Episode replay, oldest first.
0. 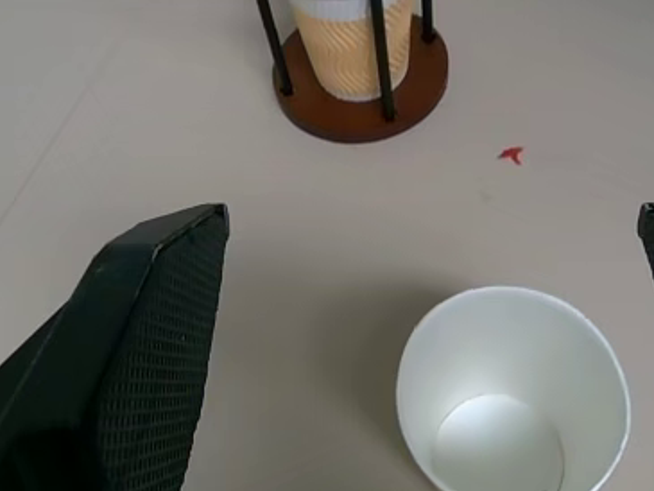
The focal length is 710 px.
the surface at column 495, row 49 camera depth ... 40.2 cm
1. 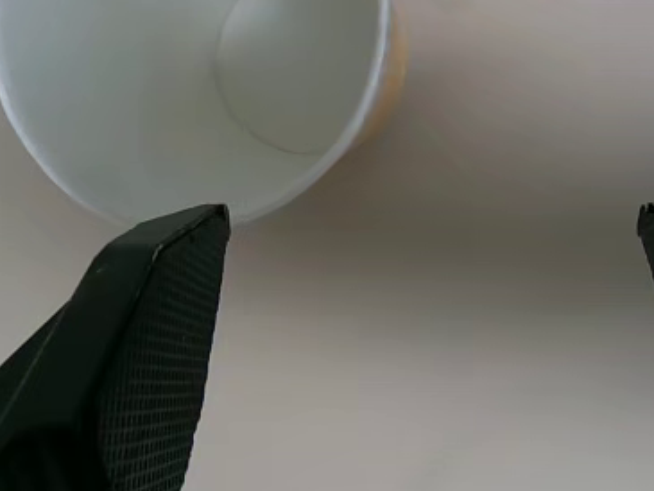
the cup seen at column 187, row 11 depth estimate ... 18.2 cm
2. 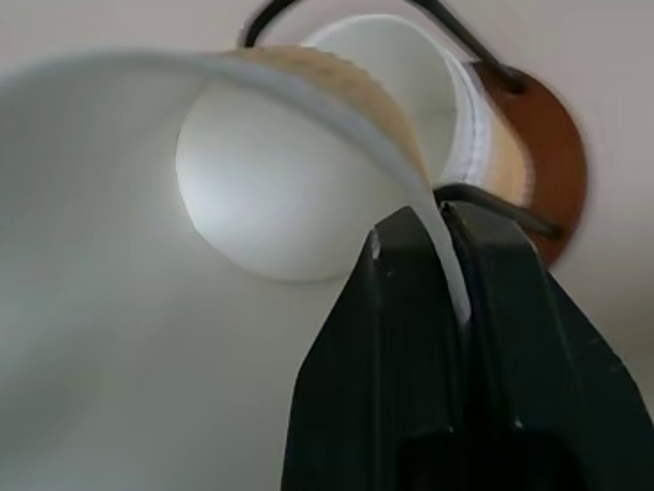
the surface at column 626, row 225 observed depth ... 26.8 cm
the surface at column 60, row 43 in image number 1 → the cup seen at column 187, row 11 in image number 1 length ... 4.9 cm
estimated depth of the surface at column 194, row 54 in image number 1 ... 18.9 cm
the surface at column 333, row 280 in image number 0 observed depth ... 34.7 cm
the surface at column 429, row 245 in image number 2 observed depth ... 7.5 cm
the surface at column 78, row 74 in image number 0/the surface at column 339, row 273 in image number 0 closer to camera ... The surface at column 339, row 273 in image number 0
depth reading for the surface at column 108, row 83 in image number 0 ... 43.2 cm
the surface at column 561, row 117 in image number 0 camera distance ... 37.5 cm
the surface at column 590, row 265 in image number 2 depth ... 27.5 cm
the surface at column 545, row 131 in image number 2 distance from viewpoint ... 27.8 cm
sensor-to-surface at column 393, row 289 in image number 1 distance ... 20.3 cm
